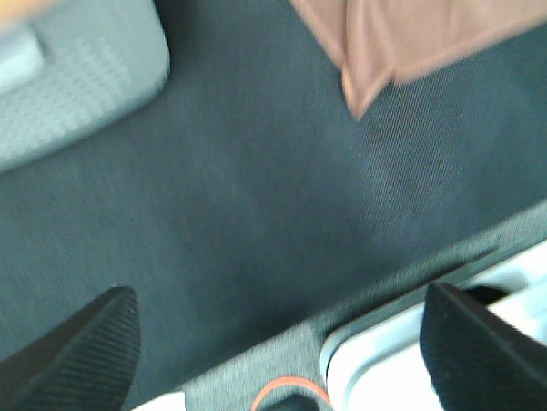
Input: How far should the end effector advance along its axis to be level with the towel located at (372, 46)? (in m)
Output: 0.282
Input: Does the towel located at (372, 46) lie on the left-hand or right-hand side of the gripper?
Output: right
